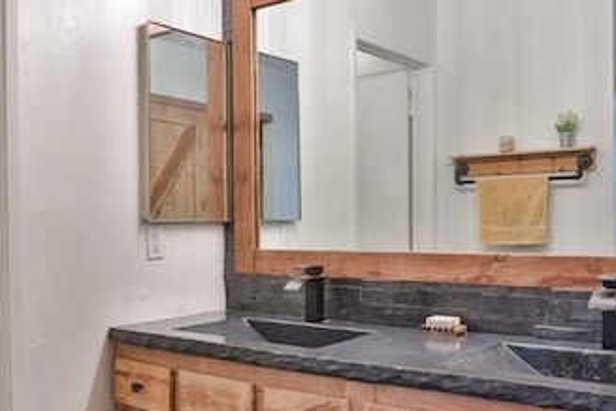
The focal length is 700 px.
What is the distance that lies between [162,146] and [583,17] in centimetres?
135

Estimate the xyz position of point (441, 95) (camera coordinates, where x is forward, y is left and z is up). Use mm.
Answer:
(2196, -408, 336)

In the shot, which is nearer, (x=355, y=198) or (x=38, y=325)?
(x=38, y=325)

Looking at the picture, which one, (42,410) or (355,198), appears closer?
(42,410)

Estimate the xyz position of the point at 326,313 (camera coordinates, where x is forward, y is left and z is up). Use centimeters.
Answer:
(239, -6, -37)

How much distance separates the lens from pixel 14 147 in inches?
77.8

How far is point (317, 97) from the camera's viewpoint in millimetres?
2497

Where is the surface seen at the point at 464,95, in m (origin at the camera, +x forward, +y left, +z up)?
(2.15, -0.47, 0.33)

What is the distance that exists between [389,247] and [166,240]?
77 centimetres

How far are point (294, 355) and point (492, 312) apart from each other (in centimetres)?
65

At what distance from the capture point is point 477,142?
6.96 ft

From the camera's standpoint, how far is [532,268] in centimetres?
198

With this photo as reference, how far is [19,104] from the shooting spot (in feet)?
6.55

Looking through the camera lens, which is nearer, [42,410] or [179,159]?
[42,410]

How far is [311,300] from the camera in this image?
2314mm

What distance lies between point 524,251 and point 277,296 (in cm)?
90

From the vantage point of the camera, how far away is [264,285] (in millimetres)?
2553

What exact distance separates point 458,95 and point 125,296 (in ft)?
4.07

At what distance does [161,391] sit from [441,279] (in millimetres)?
908

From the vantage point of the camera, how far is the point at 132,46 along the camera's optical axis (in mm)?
2358

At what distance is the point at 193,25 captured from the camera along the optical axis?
2589 millimetres
